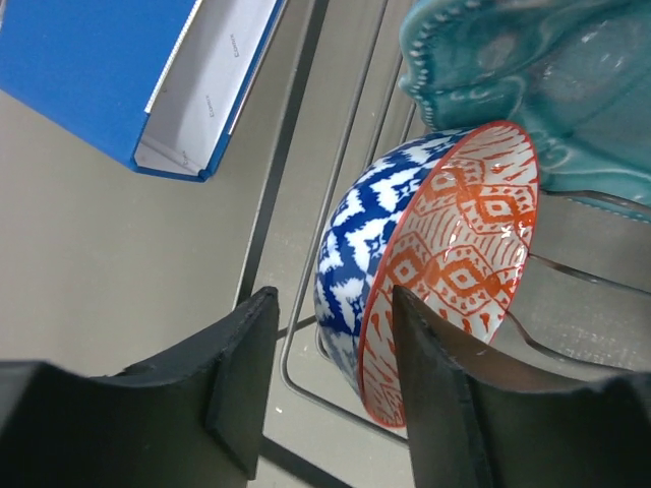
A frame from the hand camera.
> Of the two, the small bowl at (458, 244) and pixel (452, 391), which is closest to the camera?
Pixel (452, 391)
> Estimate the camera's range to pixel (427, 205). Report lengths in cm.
Around 17.1 centimeters
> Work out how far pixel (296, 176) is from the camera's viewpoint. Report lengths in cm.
Around 25.2 centimeters
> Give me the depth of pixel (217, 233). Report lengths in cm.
Around 27.5 centimeters
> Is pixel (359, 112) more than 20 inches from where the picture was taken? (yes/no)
No
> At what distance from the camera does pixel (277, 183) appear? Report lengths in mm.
Around 257 millimeters
